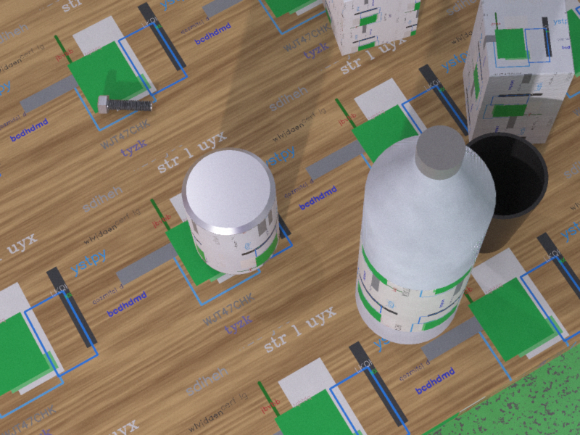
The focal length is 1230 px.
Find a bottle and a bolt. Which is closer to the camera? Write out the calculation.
Bottle: at (421, 234), depth ≈ 80.1 cm
Bolt: at (122, 104), depth ≈ 110.1 cm
Compare the depths: 80.1 < 110.1
Answer: bottle
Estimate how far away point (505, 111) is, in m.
1.025
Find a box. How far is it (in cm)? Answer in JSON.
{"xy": [518, 67], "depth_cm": 96.5}
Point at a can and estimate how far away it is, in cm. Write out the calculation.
Location: (232, 209)
Opposite edges: (186, 215), (277, 207)
Size in the image = √((277 - 186)² + (215 - 207)²) = 91 px
Physical size ≈ 7.2 cm
Distance = focal length × physical size / size in the image = 1230 × 7.2 / 91 = 97.3 cm
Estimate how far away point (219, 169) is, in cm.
97.0
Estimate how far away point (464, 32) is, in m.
1.131
